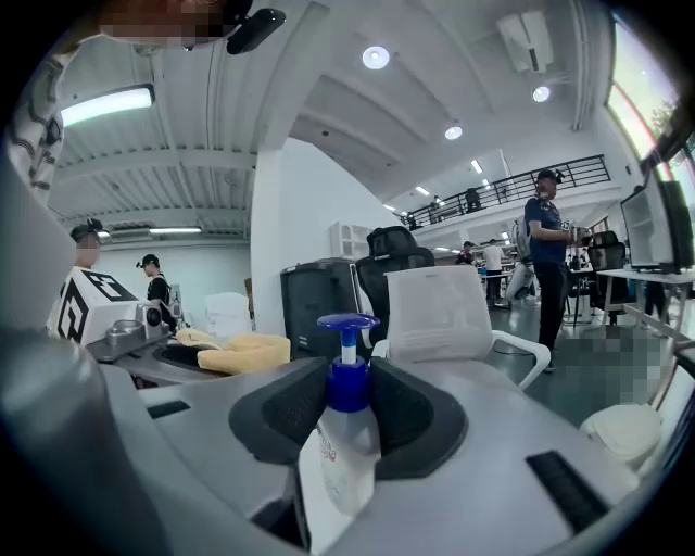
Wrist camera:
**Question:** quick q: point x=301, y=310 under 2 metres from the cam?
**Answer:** Yes.

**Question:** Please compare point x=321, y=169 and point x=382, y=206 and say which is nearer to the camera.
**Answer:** Point x=321, y=169.

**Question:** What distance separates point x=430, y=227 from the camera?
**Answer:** 5.2 metres.

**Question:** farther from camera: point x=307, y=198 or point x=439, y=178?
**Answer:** Point x=439, y=178.

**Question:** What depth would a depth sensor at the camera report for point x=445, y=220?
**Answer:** 4.8 metres.

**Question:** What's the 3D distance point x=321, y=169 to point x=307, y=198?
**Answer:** 0.8 metres.

